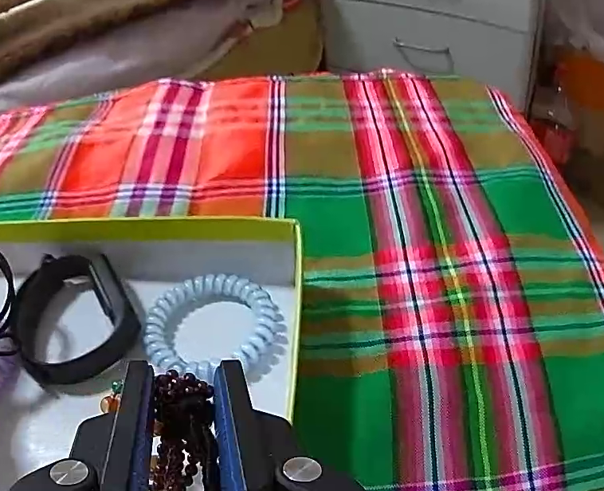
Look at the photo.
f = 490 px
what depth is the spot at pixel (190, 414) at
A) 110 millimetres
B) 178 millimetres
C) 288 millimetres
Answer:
A
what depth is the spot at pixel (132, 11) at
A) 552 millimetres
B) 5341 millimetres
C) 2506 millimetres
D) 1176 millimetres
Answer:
A
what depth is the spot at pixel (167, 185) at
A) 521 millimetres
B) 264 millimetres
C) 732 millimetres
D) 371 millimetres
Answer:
B
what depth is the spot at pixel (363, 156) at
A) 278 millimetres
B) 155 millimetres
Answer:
A
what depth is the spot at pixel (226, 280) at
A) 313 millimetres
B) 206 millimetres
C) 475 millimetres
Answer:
B
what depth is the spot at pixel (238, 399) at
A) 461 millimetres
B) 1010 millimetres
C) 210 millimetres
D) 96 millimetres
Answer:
D
